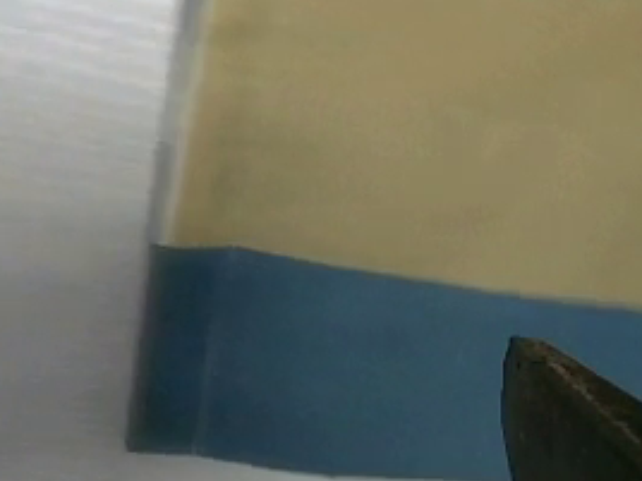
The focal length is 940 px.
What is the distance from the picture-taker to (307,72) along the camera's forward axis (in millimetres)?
247

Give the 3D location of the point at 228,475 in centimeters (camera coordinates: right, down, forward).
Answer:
(-2.8, 7.1, 28.4)

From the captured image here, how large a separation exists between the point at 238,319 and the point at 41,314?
0.054 meters

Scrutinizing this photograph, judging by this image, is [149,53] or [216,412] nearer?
[149,53]

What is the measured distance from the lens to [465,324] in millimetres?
281

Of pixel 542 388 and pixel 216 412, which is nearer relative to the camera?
pixel 542 388

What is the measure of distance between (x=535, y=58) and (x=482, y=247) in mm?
55

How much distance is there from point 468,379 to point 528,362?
15.5cm

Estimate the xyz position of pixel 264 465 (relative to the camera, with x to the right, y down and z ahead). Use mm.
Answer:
(-17, 68, 284)

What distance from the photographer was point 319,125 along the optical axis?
25.2cm

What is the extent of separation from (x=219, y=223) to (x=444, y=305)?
72 mm

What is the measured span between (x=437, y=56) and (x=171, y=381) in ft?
0.384

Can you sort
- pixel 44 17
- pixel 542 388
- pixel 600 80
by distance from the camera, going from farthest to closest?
pixel 600 80 > pixel 44 17 > pixel 542 388

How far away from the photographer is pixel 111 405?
10.54 inches

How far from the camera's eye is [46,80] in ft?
0.771

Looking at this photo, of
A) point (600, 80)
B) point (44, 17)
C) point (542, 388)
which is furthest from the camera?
point (600, 80)

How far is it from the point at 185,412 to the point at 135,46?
0.106m

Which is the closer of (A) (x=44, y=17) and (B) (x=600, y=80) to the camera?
(A) (x=44, y=17)

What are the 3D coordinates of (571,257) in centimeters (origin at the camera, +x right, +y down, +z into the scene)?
(7.4, 0.5, 28.1)

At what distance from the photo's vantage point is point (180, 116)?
0.801 ft

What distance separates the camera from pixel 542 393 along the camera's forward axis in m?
0.127

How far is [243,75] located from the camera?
0.801ft

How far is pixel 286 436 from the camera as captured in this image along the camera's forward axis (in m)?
0.282
